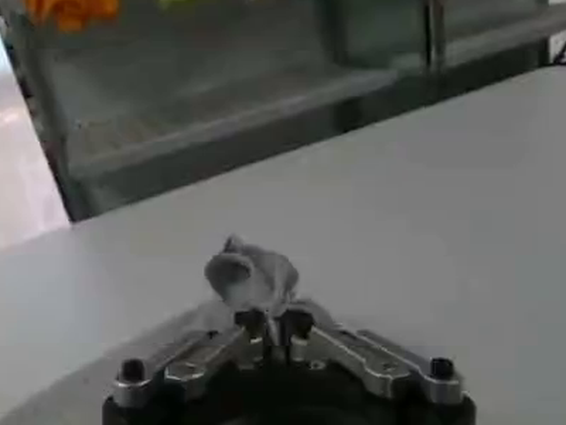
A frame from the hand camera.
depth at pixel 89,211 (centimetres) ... 138.5
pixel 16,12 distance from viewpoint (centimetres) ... 86.7
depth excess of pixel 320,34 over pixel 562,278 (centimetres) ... 123.7
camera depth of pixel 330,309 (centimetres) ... 32.4
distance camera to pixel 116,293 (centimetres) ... 38.2
